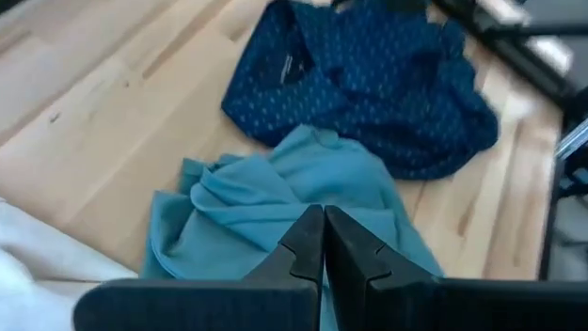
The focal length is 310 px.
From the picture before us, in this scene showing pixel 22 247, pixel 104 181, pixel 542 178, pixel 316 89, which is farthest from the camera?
pixel 542 178

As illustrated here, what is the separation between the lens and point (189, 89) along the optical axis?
346mm

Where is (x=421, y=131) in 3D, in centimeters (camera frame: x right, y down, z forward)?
(17.4, -4.7, 41.1)

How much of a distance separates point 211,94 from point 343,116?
163 mm

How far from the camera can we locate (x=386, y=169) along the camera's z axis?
38.8cm

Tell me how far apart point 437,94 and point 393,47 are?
0.314ft

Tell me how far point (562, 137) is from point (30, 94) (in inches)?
31.38

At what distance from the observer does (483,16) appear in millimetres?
546

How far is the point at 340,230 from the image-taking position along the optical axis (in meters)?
0.082

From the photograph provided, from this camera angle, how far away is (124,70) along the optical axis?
1.076ft

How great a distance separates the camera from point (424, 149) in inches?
16.30

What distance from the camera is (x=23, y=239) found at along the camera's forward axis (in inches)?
9.15

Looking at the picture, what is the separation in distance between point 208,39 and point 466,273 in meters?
0.447

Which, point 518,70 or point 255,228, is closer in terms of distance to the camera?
point 255,228

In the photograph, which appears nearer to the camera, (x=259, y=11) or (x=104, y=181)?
(x=104, y=181)

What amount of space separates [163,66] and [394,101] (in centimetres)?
29.2

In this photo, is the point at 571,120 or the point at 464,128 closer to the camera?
the point at 464,128

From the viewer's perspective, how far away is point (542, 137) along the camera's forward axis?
538mm

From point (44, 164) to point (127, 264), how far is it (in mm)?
119

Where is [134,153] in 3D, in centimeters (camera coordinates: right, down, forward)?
(-16.1, -1.2, 30.7)

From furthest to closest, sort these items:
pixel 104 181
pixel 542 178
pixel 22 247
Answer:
pixel 542 178
pixel 104 181
pixel 22 247

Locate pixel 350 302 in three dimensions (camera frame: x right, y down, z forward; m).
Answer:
(0.013, 0.033, 0.072)

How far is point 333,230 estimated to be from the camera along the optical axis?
8.4 cm
